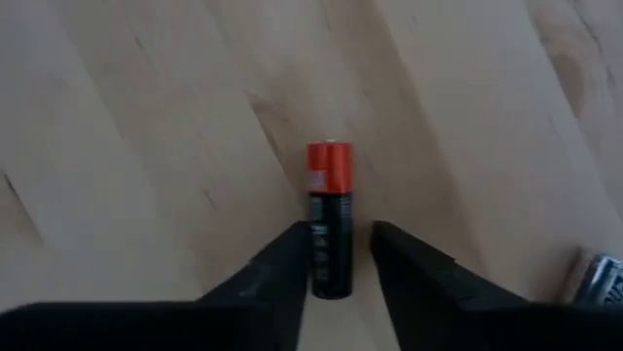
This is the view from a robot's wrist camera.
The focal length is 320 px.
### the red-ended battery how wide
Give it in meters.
It's about 0.013m across.

